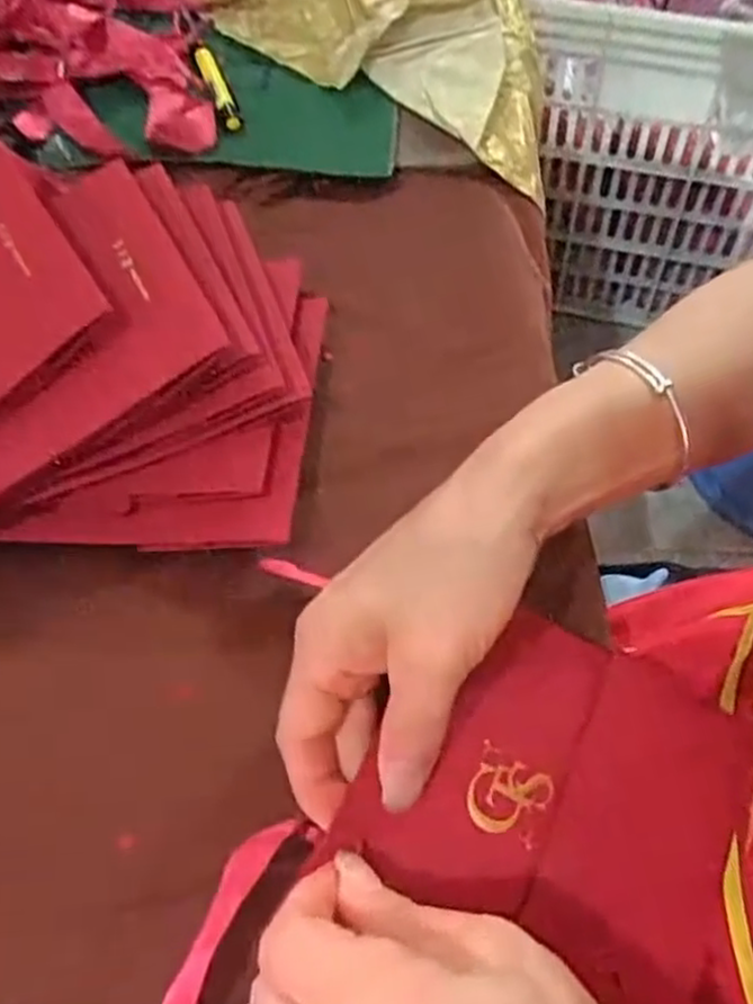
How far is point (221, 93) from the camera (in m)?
0.490
